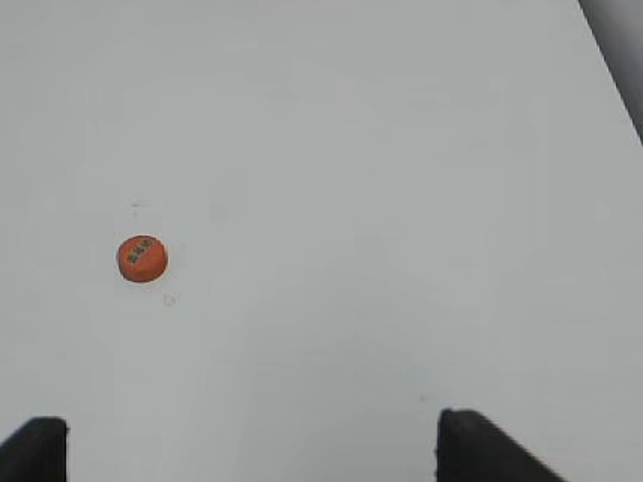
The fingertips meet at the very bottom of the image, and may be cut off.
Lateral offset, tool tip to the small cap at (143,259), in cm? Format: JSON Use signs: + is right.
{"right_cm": -5.9}
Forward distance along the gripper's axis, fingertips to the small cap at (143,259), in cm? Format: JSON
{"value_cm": 30.4}
